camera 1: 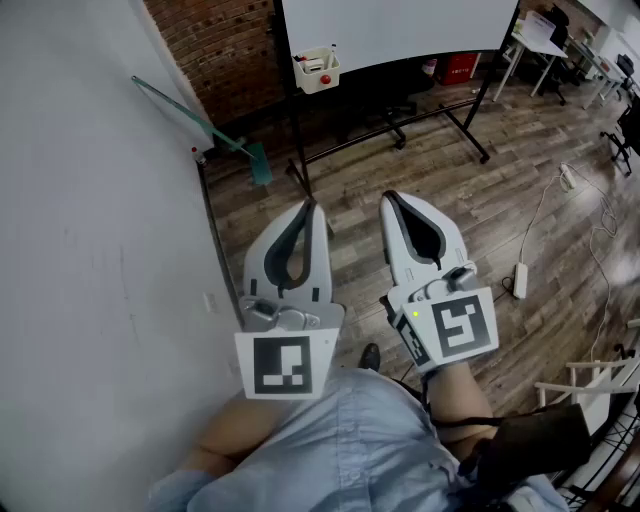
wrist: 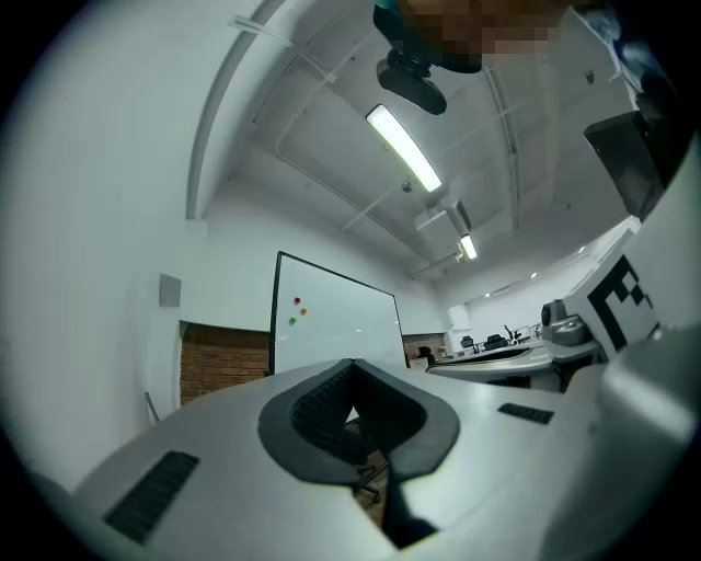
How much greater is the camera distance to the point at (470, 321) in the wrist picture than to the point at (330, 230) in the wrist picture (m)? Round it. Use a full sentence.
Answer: Measured from the camera, the point at (470, 321) in the wrist picture sits behind the point at (330, 230) in the wrist picture by 2.3 meters.
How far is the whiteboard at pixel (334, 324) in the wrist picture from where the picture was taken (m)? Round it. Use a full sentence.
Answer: Judging by eye, the whiteboard at pixel (334, 324) in the wrist picture is 0.9 meters from the camera.
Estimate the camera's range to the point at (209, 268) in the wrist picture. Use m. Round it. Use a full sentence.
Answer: Judging by eye, the point at (209, 268) in the wrist picture is 1.1 meters from the camera.
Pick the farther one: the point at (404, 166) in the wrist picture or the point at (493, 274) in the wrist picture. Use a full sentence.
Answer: Of the point at (404, 166) in the wrist picture and the point at (493, 274) in the wrist picture, the camera is farther from the point at (493, 274) in the wrist picture.
